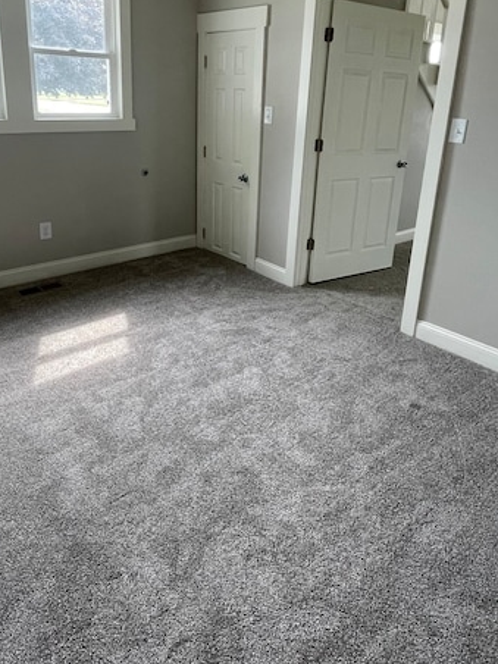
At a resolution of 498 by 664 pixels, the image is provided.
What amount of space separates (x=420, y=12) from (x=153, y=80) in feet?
7.41

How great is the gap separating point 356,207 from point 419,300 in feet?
3.81

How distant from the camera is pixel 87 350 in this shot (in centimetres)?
287

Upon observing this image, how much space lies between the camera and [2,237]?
3.48 meters

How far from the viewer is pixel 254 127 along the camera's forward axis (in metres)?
3.68

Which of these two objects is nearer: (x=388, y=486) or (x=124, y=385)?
(x=388, y=486)

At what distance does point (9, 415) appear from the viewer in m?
2.35

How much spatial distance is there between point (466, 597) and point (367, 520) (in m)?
0.36

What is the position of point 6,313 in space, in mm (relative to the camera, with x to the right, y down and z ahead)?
(-1586, -161, 3229)

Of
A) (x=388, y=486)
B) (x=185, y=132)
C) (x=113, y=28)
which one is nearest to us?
(x=388, y=486)

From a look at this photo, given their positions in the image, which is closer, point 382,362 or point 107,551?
point 107,551

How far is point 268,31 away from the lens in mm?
3320

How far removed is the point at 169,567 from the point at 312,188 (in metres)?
2.70

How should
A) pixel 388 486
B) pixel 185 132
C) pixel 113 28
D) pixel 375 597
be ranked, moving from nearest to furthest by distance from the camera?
pixel 375 597
pixel 388 486
pixel 113 28
pixel 185 132

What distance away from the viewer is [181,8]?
144 inches

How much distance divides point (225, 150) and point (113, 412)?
2.55m

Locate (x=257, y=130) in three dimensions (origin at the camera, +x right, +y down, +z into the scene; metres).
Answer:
(0.07, -1.62, 3.66)

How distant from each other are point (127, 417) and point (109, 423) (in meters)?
0.08

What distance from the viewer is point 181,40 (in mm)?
3775

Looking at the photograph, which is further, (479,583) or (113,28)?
(113,28)

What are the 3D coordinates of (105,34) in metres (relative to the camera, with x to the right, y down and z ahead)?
(-1.11, -2.31, 3.42)

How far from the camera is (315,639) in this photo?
1.58 meters

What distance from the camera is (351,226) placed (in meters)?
3.94
